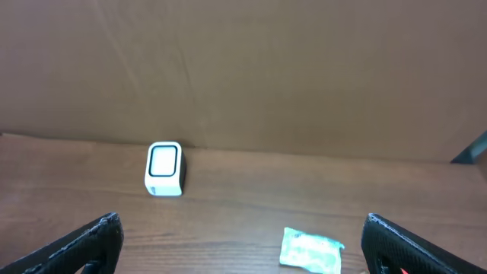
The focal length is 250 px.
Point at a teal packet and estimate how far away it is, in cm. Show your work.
Location: (310, 250)
Opposite edges: (281, 245), (341, 260)
Apparent size = √((341 - 281)² + (260 - 245)²) = 62 px
Physical size ≈ 12.2 cm
Distance from the camera = focal length · physical size / apparent size = 250 · 12.2 / 62 = 49.2 cm
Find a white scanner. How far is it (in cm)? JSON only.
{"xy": [163, 169], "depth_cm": 63.0}
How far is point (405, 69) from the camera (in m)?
0.461
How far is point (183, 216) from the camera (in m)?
0.619
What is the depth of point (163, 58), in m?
0.526
